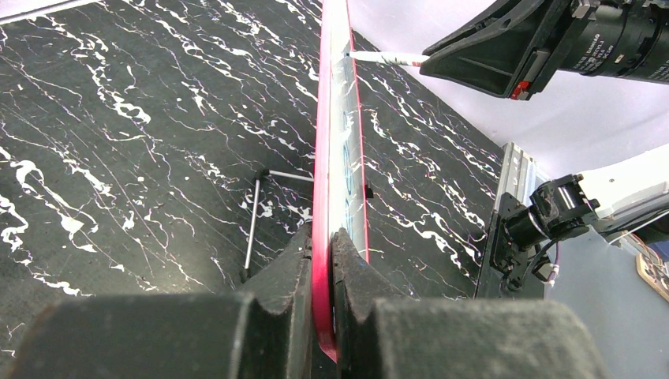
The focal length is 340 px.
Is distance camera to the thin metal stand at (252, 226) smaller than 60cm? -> Yes.
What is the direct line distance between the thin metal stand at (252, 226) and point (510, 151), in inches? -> About 25.7in.
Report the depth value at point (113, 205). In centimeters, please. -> About 34.8cm.
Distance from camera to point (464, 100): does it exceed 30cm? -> Yes.
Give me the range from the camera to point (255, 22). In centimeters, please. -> About 61.8cm.
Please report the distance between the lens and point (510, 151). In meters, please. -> About 0.786m.
